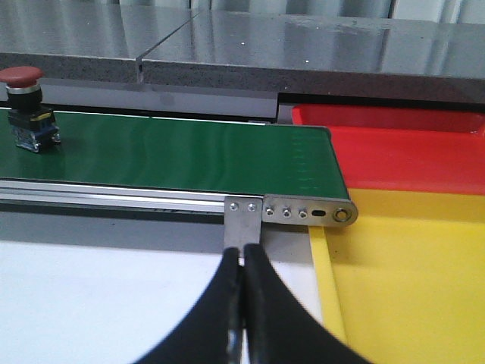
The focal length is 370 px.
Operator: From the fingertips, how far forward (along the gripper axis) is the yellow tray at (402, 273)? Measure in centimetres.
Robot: 18.7 cm from the fingertips.
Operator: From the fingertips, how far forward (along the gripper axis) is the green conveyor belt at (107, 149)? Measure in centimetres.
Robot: 26.6 cm from the fingertips.
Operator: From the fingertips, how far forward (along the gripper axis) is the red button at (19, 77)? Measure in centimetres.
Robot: 24.8 cm from the fingertips.
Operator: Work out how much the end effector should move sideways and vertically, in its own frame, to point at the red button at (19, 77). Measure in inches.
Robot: Move the gripper 8.0 in left and 1.3 in up.
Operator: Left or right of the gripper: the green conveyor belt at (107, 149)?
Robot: Left, I think.
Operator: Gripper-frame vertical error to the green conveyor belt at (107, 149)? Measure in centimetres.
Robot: Move 4.0 cm down.
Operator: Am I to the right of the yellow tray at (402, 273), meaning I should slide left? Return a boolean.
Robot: False
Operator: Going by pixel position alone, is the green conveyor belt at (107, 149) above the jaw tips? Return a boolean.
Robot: True.
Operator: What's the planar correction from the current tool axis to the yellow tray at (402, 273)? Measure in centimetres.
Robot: Shift 14.1 cm right and 13.1 cm down.
